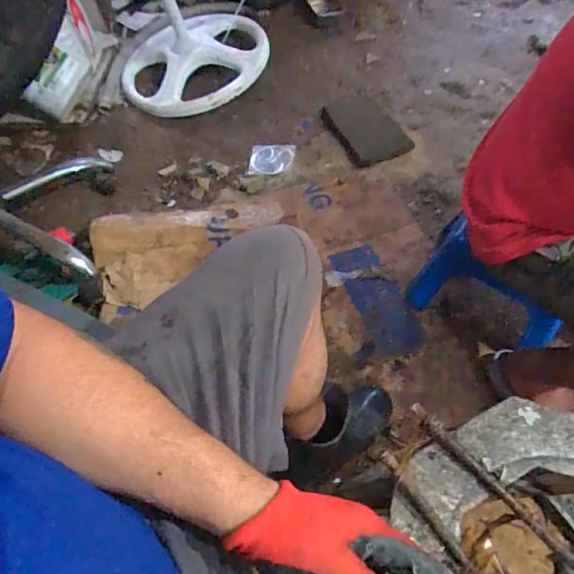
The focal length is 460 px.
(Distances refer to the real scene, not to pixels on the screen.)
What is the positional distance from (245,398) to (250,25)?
1327 millimetres

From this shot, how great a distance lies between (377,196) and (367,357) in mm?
467

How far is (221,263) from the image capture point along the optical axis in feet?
1.508

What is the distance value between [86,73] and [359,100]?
775 millimetres

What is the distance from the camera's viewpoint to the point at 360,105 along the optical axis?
4.461ft

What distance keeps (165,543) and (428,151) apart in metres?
1.217

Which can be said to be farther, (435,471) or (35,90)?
(35,90)

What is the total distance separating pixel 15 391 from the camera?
329 mm

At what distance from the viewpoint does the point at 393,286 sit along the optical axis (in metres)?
1.066

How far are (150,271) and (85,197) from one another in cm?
40.0

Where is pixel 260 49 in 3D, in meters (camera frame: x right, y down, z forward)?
(-0.078, -0.701, 1.342)

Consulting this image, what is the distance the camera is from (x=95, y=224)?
107.1 cm

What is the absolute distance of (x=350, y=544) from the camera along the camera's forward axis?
319 millimetres

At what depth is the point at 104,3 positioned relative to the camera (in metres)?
1.526

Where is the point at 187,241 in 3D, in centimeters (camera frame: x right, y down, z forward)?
(-23.6, -10.8, 108.6)

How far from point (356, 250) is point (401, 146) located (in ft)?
1.352

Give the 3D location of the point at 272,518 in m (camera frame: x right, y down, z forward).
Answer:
(-0.010, 0.164, 0.324)

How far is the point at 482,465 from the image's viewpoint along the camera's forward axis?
49.2 cm

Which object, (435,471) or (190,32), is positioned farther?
(190,32)

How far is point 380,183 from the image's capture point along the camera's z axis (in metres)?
1.223

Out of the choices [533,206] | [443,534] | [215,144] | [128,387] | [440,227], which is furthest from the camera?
[215,144]

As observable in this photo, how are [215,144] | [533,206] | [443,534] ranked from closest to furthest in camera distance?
1. [443,534]
2. [533,206]
3. [215,144]
